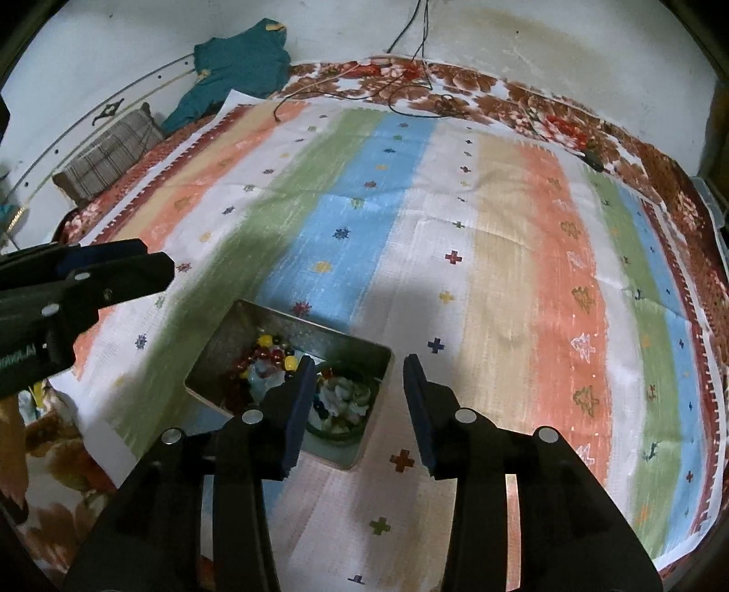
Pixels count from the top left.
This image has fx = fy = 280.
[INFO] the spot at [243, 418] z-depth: 76 mm
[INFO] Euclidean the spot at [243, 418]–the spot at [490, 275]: 303 mm
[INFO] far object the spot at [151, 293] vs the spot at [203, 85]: the spot at [203, 85]
